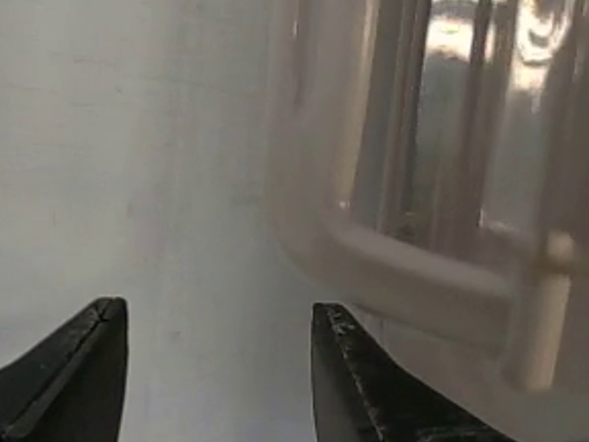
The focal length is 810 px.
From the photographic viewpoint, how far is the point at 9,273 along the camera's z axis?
209mm

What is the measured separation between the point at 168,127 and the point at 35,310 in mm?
66

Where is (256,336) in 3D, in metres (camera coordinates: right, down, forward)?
(-0.015, 0.044, 0.308)

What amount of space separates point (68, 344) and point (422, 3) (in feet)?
0.735

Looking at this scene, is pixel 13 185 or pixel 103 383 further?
pixel 13 185

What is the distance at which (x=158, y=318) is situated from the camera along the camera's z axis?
10.26 inches

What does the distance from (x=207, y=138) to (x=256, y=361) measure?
0.099 meters

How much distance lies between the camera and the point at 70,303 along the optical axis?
23.0 cm

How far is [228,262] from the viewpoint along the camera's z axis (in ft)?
0.924

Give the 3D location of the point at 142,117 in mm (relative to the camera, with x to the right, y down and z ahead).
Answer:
(-44, -30, 232)

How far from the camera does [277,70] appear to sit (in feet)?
0.908

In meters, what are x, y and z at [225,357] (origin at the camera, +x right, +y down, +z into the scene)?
(-0.026, 0.050, 0.296)

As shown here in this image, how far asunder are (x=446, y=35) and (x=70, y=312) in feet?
0.556

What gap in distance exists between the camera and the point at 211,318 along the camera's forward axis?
0.283 meters

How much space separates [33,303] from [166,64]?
7.9cm

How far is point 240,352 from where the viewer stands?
30.2 centimetres

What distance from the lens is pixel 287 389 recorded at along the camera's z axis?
1.100ft

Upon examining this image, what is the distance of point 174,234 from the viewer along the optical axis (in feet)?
0.841

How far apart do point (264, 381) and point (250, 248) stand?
6.3 cm
